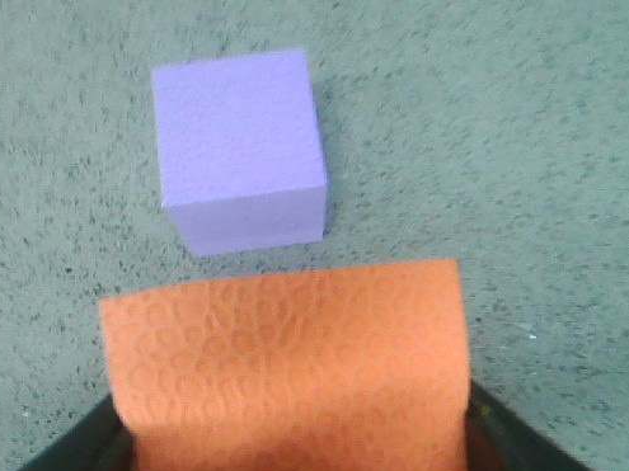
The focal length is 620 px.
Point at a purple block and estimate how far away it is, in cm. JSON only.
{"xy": [243, 170], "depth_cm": 22.6}
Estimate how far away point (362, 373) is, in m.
0.10
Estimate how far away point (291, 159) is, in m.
0.23
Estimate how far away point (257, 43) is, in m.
0.31
